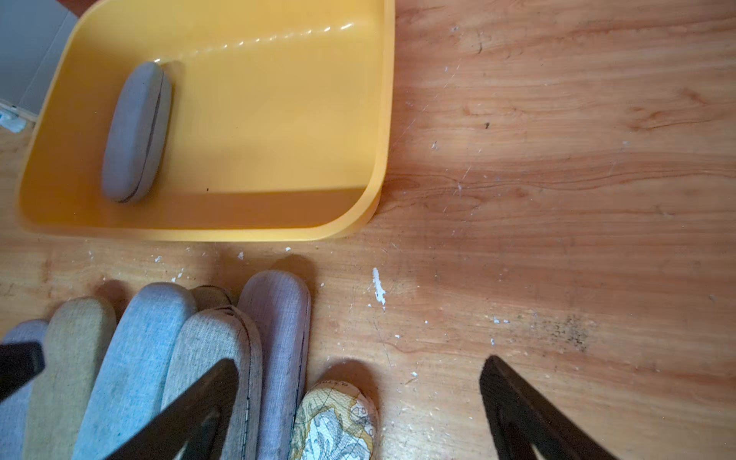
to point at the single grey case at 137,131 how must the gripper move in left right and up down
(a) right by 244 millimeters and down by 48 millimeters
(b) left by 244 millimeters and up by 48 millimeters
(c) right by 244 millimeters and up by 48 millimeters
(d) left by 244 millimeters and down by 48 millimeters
(b)

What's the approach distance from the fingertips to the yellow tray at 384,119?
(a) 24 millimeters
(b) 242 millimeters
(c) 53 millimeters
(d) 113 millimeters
(d)

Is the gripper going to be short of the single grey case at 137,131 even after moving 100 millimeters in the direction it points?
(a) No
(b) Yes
(b)

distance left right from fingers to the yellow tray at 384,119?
right by 13 millimeters

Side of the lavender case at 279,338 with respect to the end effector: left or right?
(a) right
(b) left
(b)

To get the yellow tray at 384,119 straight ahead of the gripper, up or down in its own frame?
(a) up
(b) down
(a)

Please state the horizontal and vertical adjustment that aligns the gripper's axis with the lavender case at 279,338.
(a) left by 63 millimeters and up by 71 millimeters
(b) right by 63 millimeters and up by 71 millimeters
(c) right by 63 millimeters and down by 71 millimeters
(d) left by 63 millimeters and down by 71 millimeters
(d)

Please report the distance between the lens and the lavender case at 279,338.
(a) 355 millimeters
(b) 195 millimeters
(b)

